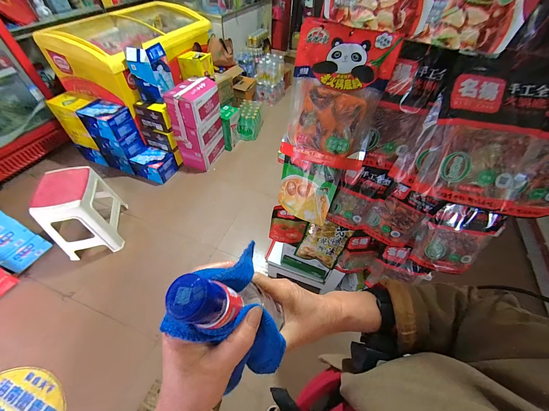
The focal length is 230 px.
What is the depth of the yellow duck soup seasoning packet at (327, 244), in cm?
88.4
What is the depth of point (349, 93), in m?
0.448
